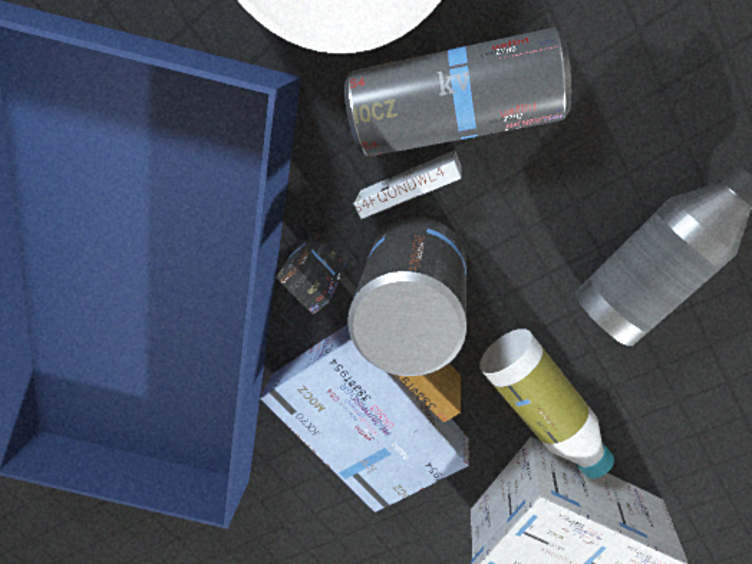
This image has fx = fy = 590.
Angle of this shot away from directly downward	26 deg
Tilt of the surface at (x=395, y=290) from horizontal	0 deg
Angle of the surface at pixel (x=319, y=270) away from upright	0 deg
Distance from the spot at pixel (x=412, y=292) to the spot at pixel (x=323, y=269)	10.2 centimeters
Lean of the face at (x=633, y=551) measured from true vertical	90 deg
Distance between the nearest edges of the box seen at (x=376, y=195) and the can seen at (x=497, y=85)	1.2 centimeters
